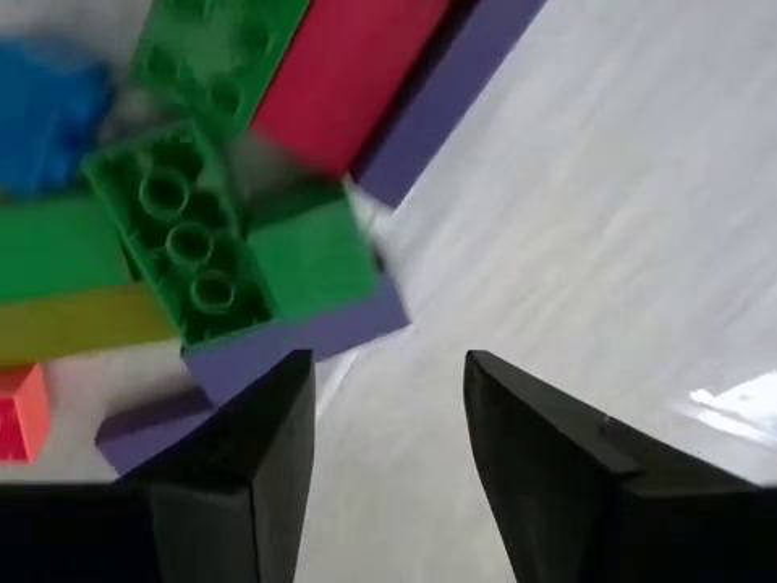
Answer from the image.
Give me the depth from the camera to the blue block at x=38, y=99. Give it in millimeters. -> Close to 117 mm.
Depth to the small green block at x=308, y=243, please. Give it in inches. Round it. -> It's roughly 6 in from the lens.
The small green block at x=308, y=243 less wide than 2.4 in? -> Yes.
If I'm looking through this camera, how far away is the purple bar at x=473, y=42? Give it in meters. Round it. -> Approximately 0.13 m.
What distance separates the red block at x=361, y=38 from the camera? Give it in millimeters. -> The camera is 130 mm from the red block at x=361, y=38.
